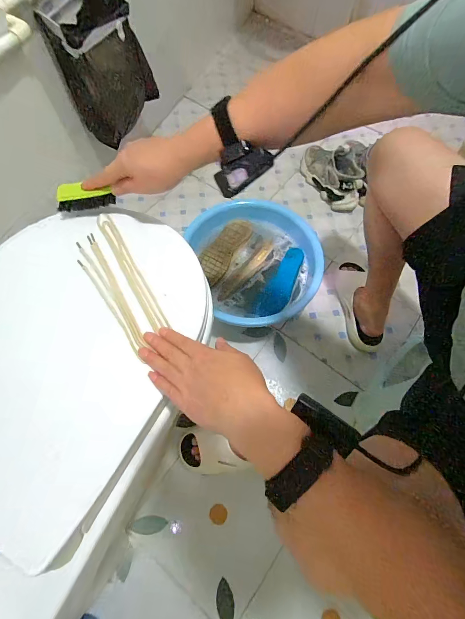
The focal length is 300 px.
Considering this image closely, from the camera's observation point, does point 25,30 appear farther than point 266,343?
No

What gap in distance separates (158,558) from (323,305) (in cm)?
74.2

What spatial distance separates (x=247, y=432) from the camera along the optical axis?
0.923 ft

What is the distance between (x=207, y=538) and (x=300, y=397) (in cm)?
59.0

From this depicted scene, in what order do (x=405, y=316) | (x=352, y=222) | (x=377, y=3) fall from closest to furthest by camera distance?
(x=405, y=316), (x=352, y=222), (x=377, y=3)

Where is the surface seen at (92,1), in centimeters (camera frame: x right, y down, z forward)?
(-32.6, -72.0, 70.0)

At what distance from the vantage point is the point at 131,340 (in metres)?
0.39

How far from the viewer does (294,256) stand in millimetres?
864

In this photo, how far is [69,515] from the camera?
328 mm

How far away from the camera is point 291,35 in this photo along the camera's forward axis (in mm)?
1355

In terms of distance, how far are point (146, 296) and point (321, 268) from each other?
1.812 feet

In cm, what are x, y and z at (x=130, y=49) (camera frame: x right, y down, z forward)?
(-25.4, -64.6, 74.6)

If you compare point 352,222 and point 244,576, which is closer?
point 244,576

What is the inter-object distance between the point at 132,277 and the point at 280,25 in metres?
1.53

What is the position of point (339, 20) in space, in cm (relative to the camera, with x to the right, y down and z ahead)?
(45.7, -123.2, 127.9)

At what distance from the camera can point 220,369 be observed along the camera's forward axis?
1.048 ft

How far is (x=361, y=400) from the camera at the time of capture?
2.582 ft

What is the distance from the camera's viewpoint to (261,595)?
0.65 m

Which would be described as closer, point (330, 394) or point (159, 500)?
point (159, 500)

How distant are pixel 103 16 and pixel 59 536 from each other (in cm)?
104.0

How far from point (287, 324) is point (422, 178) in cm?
47.1

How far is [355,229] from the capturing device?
0.97 meters

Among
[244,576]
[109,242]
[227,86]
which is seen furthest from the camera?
[227,86]
